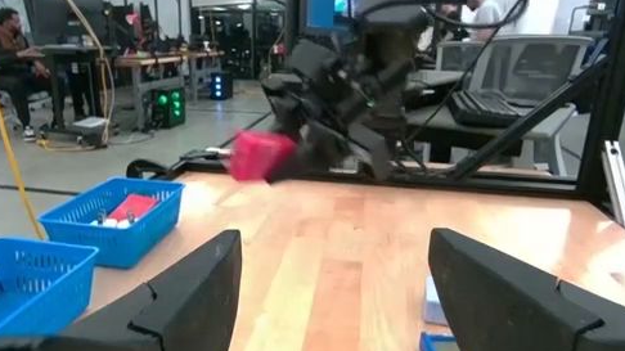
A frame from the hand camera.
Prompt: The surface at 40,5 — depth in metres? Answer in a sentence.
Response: Along the camera's viewing axis, the surface at 40,5 is 3.54 m out.

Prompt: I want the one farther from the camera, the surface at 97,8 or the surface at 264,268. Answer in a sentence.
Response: Between the surface at 97,8 and the surface at 264,268, the object deeper in the scene is the surface at 97,8.

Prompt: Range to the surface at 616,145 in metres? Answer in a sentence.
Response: The surface at 616,145 has a depth from the camera of 0.66 m.

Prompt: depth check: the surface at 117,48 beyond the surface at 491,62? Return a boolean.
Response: True

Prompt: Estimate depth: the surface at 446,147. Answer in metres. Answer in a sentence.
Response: In this image, the depth of the surface at 446,147 is roughly 1.01 m.

